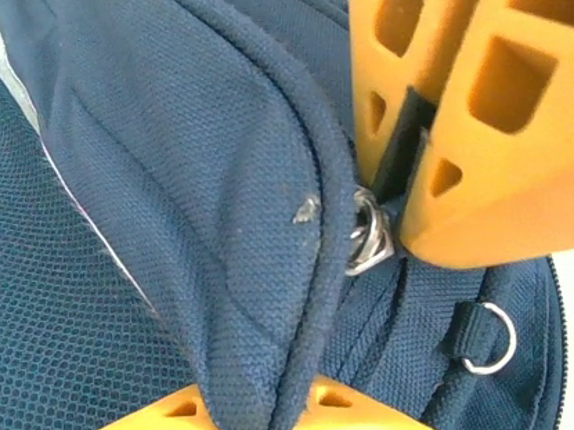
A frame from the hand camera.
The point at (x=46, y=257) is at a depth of 129 mm.
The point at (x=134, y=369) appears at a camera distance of 113 mm.
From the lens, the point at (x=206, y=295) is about 83 mm away.
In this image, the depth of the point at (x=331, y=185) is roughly 80 mm.
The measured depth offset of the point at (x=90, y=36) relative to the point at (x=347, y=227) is 34 mm.
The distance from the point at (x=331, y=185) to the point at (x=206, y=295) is 25 mm.
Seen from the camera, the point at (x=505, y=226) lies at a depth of 74 mm.
